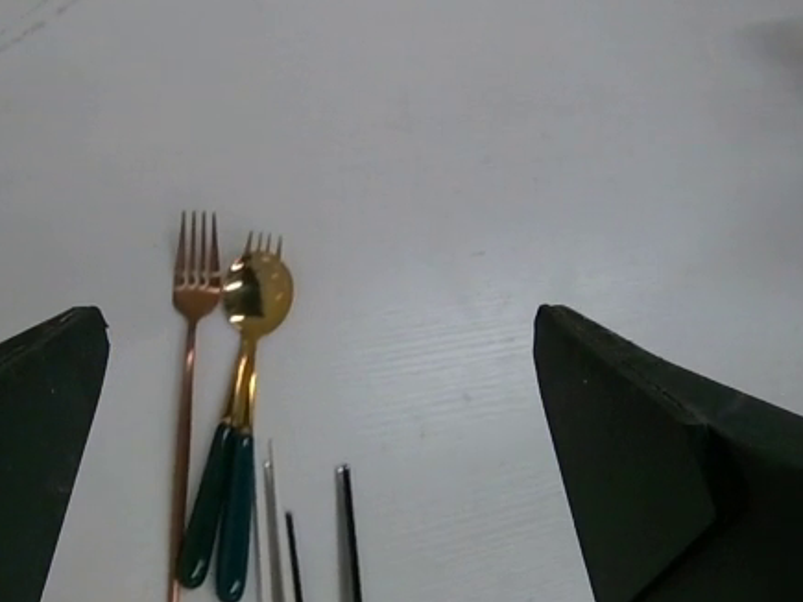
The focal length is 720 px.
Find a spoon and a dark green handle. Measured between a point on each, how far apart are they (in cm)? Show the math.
Spoon: pixel (257, 287), depth ≈ 41.1 cm
Dark green handle: pixel (216, 473), depth ≈ 38.1 cm
Gap across the image ≈ 9.9 cm
Depth gap = 41.1 − 38.1 = 3.0 cm
Straight-line distance = √(gap across the image² + depth gap²) = √(9.9² + 3.0²) = 10.3 cm
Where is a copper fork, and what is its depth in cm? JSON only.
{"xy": [196, 264], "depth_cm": 42.4}
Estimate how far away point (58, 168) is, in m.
0.44
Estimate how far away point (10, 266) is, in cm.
41.7
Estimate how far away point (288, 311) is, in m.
0.42
